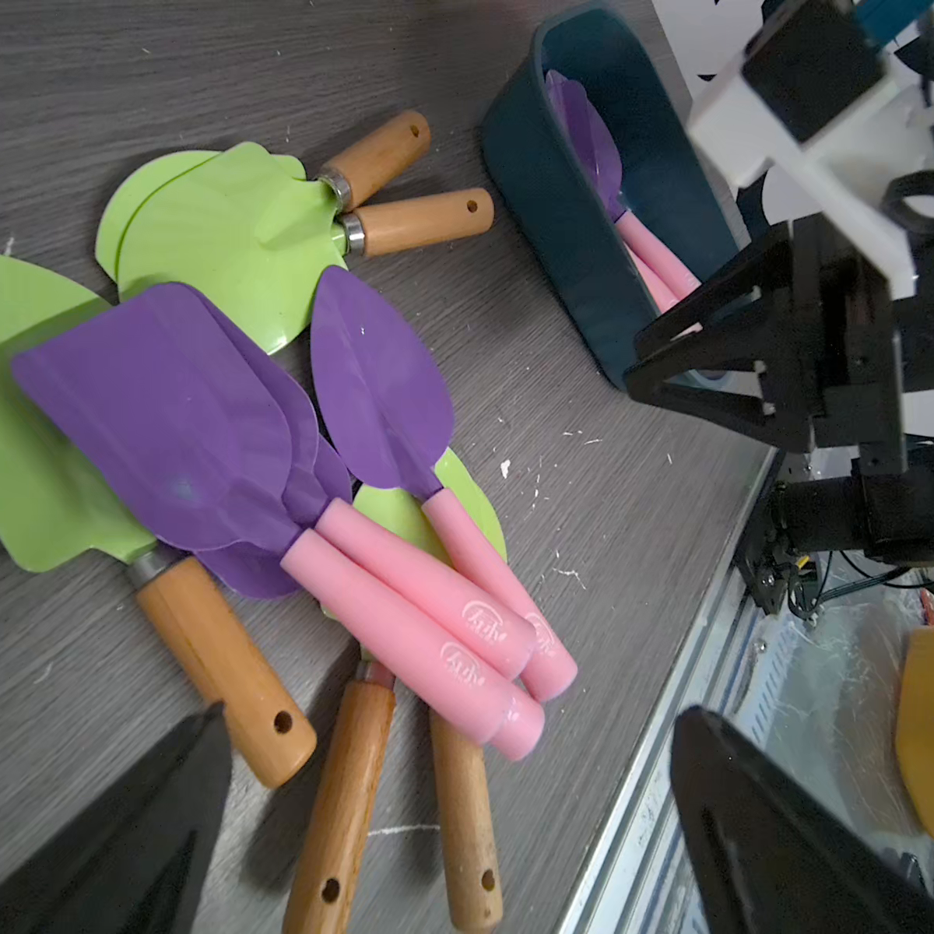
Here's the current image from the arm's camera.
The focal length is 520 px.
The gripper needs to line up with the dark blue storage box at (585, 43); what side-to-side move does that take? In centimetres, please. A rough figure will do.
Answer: To line the gripper up with the dark blue storage box at (585, 43), it needs to move 10 centimetres to the right.
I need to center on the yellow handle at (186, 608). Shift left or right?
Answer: Compared with the jaws, the yellow handle at (186, 608) is off to the left.
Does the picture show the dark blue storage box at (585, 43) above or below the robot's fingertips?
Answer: The dark blue storage box at (585, 43) appears above the robot's fingertips in the picture.
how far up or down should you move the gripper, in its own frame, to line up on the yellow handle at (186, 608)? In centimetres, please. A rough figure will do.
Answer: In the gripper's frame, the vertical correction needed to align with the yellow handle at (186, 608) is 4 centimetres down.
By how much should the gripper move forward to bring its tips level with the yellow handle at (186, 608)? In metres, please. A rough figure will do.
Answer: The fingertips would draw level with the yellow handle at (186, 608) after a forward move of 0.07 metres.
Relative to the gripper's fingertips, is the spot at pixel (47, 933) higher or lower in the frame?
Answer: In the frame, the spot at pixel (47, 933) appears lower than the gripper's fingertips.
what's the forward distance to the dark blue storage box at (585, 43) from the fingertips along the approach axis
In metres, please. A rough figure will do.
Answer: The forward offset of the dark blue storage box at (585, 43) from the gripper's fingertips along the approach axis is 0.38 metres.
